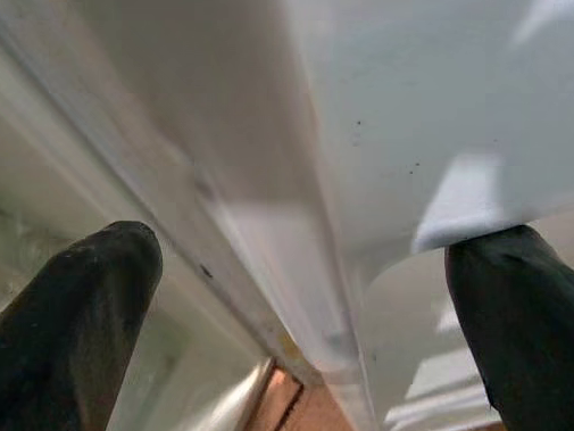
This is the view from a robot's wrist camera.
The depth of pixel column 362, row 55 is 8.4 centimeters.
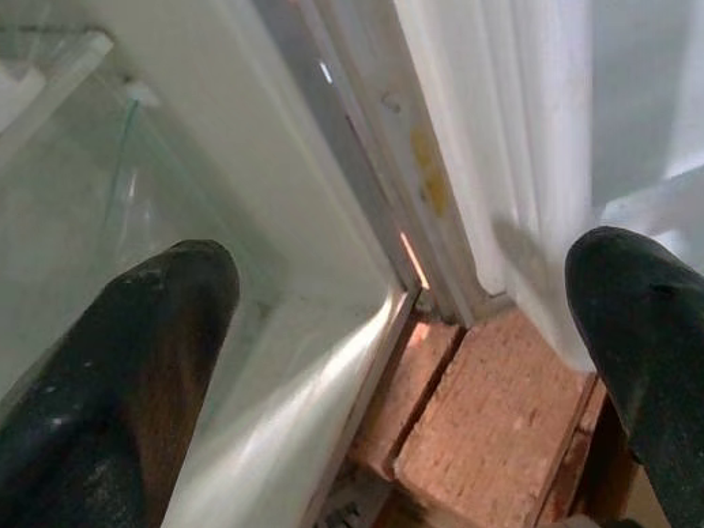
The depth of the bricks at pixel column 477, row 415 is 36.9 centimeters.
